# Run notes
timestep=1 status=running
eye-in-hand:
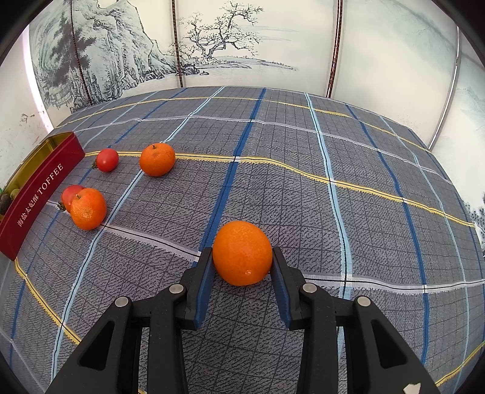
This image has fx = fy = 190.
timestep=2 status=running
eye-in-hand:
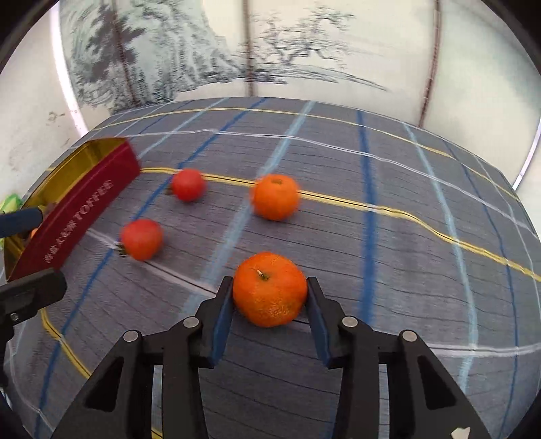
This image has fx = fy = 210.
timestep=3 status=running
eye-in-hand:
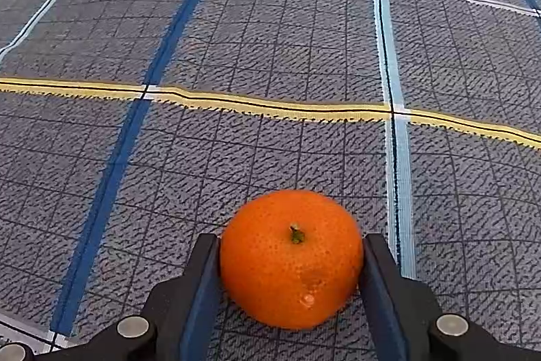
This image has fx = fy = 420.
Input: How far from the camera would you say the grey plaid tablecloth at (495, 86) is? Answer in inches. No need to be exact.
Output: 7 inches from the camera.
